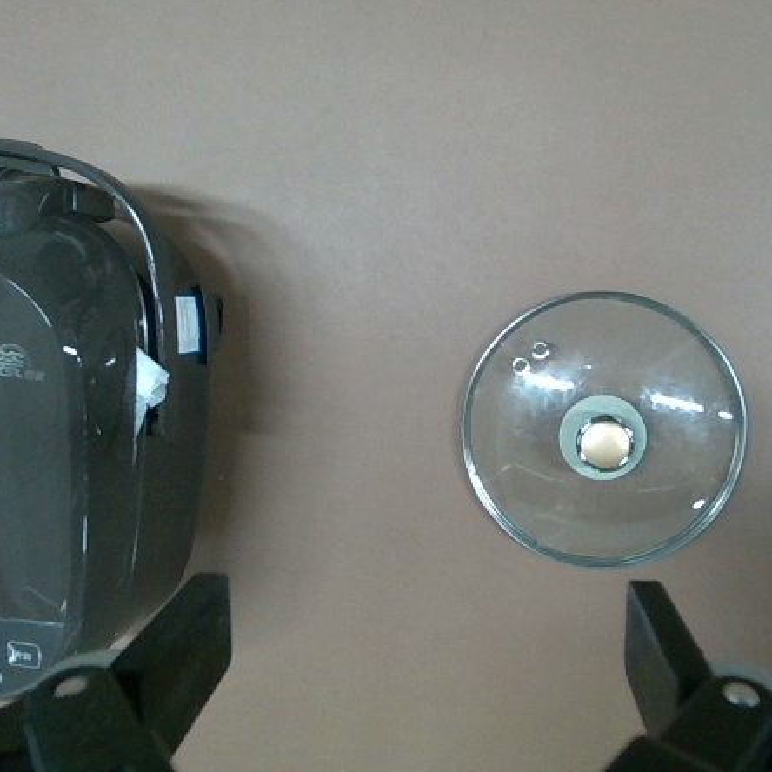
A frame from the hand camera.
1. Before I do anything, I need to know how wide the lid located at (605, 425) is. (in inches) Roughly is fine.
10 inches
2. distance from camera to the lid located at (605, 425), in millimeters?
528 millimeters
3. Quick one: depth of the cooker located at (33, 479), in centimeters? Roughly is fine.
42 centimeters
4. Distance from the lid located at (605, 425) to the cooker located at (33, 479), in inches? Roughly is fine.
16 inches
